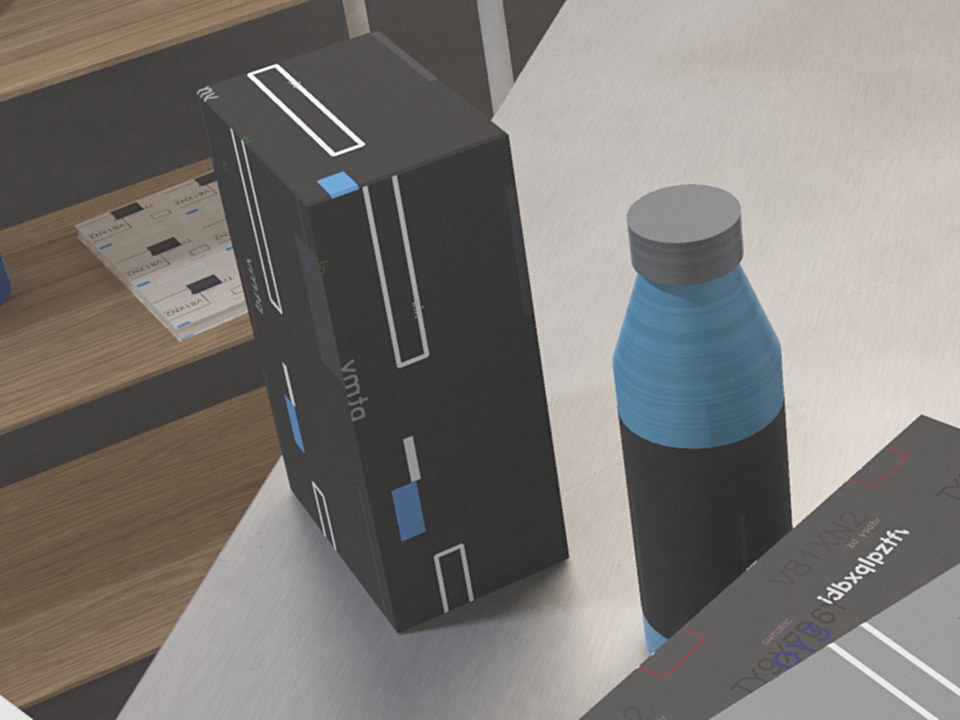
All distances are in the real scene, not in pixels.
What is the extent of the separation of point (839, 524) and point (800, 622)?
3.6 centimetres

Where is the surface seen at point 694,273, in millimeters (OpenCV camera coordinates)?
(55, -22, 516)

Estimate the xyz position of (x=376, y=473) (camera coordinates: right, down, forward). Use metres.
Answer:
(-0.031, 0.034, 0.591)

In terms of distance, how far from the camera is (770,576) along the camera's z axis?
18.71 inches

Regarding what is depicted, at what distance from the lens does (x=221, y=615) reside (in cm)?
64.4

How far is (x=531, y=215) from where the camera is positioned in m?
0.829

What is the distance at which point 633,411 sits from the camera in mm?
542

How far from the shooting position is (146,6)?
1.498 metres

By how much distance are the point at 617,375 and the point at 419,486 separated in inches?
3.40

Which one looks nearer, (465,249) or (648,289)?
(648,289)

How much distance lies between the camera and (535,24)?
8.616 feet

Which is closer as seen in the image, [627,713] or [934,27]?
[627,713]

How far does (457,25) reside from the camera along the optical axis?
265.7 centimetres

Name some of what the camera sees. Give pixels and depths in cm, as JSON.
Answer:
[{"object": "bottle", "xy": [697, 407], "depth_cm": 53.0}]

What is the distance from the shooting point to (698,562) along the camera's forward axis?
56.0 cm

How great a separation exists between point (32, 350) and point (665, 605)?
1119 millimetres

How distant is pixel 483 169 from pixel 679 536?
0.116 m

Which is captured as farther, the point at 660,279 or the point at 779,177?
the point at 779,177
